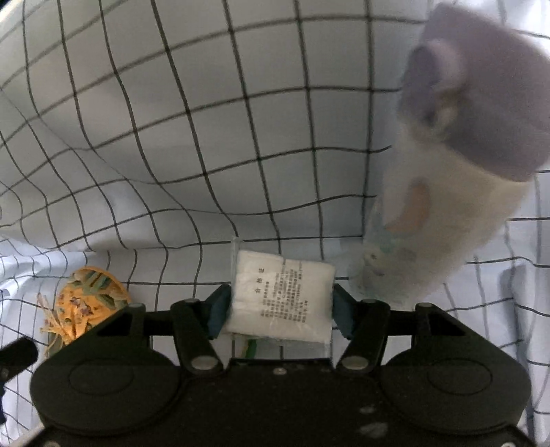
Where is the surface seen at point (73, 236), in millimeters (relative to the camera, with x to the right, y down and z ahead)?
(-172, 9, 160)

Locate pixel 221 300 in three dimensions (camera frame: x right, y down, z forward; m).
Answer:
(-0.027, 0.033, 0.108)

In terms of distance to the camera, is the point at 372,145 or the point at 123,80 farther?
the point at 372,145

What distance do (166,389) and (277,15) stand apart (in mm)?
123

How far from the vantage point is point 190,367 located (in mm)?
52

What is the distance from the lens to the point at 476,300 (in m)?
0.151

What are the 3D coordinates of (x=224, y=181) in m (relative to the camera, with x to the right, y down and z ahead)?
(-0.034, -0.027, 0.150)

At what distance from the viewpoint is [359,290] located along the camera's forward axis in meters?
0.169

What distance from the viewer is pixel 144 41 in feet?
0.247

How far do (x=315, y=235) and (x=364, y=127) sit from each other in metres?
0.102

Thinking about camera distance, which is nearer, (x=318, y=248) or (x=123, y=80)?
(x=123, y=80)

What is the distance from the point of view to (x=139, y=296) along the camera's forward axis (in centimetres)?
18.1

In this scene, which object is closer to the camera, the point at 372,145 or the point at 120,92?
the point at 120,92

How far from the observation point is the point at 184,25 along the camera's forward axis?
0.242 feet

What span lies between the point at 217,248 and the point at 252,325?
0.325ft

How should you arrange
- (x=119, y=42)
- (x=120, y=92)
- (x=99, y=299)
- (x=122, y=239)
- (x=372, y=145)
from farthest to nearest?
1. (x=122, y=239)
2. (x=99, y=299)
3. (x=372, y=145)
4. (x=120, y=92)
5. (x=119, y=42)

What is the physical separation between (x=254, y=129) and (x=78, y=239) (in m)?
0.175

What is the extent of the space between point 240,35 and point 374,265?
13.2 centimetres

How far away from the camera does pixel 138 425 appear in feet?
0.104

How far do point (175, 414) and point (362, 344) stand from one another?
0.166 ft

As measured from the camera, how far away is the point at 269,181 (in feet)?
0.492

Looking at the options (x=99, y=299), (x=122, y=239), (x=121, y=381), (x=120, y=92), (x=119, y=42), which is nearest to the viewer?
(x=121, y=381)

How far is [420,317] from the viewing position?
0.241 ft
